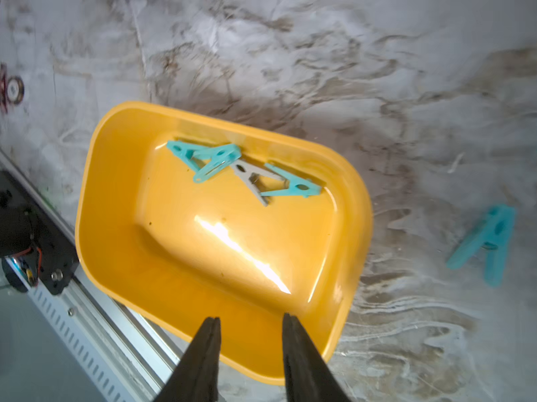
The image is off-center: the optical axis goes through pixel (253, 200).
Question: What would the coordinates of the clothespins be in the camera's reference frame (x forward, y left, z up), in m?
Answer: 0.211, 0.023, 0.041

